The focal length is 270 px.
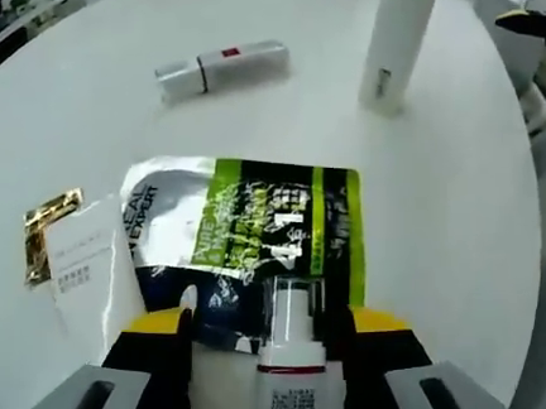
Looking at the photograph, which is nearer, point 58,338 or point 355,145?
point 58,338

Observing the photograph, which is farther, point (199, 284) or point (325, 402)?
point (199, 284)

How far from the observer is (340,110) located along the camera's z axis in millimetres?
212

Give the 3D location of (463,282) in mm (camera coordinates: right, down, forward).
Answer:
(125, 51, 137)

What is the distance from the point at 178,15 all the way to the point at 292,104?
32.0 cm

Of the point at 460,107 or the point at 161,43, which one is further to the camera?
the point at 161,43

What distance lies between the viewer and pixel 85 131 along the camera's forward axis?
0.649ft

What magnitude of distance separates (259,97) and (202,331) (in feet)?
0.607

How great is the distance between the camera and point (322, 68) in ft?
0.816

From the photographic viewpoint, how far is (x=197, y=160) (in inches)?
6.99

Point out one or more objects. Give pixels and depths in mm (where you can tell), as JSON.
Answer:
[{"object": "tall bottle", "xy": [393, 18], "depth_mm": 139}, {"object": "gold foil sachet", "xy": [37, 235], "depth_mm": 142}, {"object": "paper slip", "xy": [85, 261]}, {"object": "table", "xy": [81, 125], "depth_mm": 203}]

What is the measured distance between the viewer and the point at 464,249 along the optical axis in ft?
0.489

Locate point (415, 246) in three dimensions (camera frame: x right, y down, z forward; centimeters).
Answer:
(9.0, 2.7, 15.1)

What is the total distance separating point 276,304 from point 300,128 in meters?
0.135

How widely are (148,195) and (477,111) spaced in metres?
0.349

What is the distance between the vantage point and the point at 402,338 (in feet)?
0.256

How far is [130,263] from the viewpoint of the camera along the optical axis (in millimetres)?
129

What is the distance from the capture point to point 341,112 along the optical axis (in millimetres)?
211
